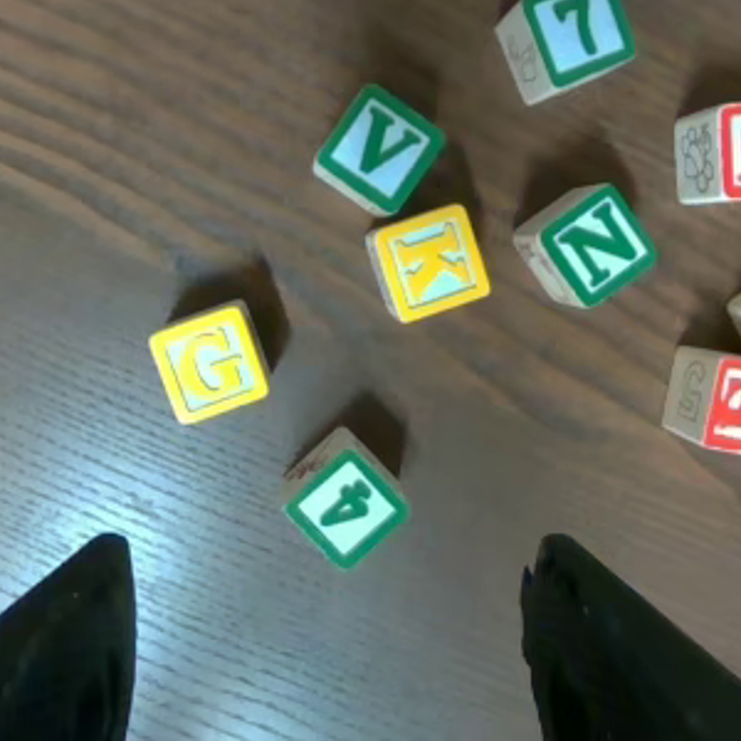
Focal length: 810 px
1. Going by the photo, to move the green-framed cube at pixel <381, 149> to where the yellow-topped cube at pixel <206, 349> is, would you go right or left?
left
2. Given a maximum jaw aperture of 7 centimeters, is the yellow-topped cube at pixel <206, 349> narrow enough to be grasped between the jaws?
yes
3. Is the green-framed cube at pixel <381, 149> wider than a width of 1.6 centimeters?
yes
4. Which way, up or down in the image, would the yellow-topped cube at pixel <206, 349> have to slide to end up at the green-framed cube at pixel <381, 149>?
up
